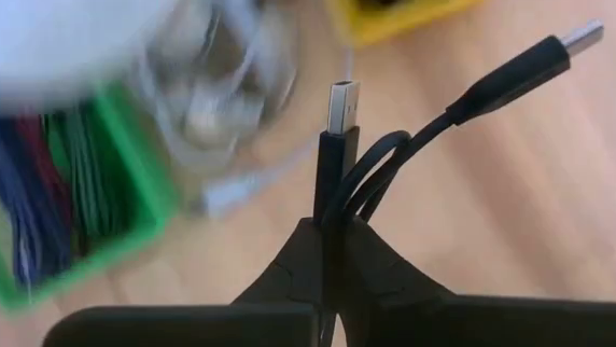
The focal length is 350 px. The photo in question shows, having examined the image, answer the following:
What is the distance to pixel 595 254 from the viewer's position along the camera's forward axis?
22.1 centimetres

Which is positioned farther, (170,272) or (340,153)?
(170,272)

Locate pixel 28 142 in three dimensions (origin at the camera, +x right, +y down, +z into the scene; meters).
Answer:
(-0.149, -0.016, 0.177)

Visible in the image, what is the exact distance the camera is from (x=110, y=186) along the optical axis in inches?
8.46

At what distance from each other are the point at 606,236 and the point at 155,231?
0.263 metres

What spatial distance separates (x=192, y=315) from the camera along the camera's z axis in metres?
0.034

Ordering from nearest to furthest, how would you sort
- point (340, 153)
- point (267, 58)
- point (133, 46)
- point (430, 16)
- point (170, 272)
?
point (133, 46)
point (340, 153)
point (430, 16)
point (267, 58)
point (170, 272)

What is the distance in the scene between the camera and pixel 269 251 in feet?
0.753

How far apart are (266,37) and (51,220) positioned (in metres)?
0.160

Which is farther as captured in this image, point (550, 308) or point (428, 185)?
point (428, 185)

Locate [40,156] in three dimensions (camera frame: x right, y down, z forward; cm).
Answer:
(-14.6, -0.9, 18.2)

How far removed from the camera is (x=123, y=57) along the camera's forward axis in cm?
6.5

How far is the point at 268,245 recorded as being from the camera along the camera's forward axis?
229 millimetres

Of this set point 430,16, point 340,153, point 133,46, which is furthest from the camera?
point 430,16

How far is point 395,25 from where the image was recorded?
170 millimetres

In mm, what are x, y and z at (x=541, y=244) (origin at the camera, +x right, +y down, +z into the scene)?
(144, 44, 222)

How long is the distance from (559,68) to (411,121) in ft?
0.474

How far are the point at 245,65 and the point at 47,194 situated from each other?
13.2 cm

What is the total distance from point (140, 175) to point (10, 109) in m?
0.079

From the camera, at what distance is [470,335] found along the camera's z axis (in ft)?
0.123

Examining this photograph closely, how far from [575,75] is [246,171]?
20.9 cm

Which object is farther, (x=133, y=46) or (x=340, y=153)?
(x=340, y=153)

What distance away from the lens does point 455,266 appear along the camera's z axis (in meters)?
0.225
